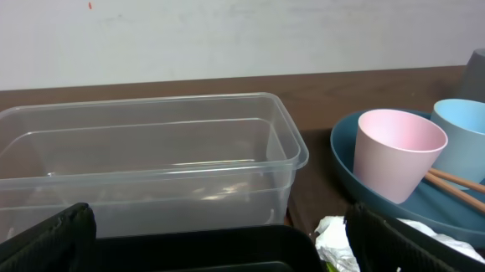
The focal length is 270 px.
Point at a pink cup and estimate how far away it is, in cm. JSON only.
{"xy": [402, 141], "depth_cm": 29.3}
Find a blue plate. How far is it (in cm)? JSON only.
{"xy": [430, 207], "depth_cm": 28.7}
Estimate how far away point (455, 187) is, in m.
0.29
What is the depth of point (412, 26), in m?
0.58
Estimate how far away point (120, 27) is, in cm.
54.2
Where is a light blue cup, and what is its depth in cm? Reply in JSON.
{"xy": [457, 114], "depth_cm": 30.8}
